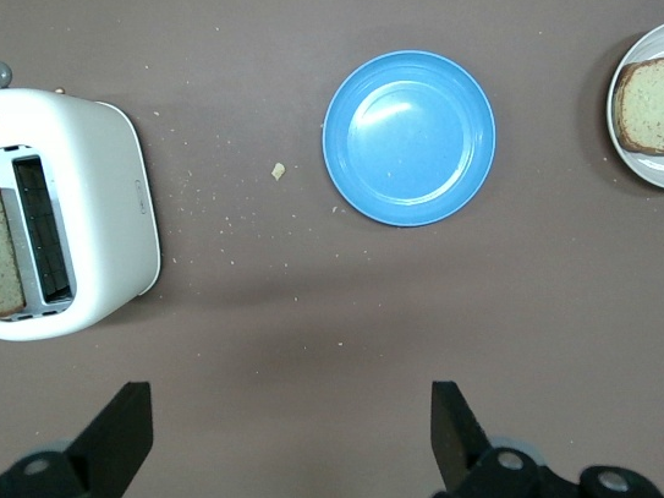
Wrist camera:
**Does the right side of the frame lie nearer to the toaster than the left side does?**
No.

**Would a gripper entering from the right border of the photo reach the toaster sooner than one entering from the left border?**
No.

